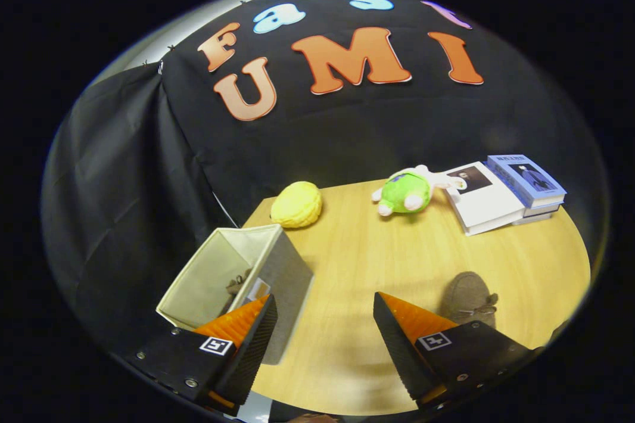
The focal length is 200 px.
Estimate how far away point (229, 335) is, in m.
0.079
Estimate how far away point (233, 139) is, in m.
0.749
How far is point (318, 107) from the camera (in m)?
0.599
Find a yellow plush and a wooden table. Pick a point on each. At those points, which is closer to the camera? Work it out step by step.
Yellow plush: at (296, 204), depth ≈ 53.9 cm
Wooden table: at (389, 256), depth ≈ 39.5 cm
Comparison: 39.5 < 53.9
Closer to the camera: wooden table
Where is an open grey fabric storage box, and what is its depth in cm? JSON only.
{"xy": [276, 274], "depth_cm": 29.3}
